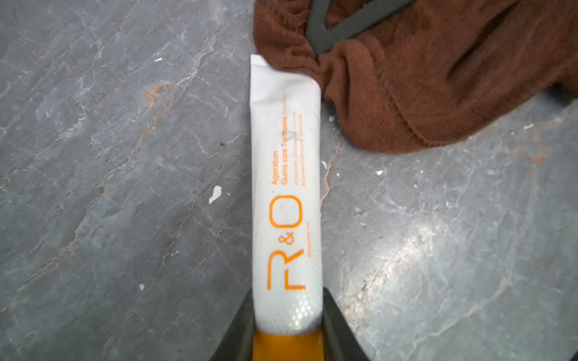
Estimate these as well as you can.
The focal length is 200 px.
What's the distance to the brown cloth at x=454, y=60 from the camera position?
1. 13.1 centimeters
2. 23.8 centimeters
1.
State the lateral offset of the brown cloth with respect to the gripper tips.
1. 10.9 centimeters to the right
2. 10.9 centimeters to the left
1.
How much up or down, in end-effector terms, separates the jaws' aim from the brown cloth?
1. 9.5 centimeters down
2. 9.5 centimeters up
2.
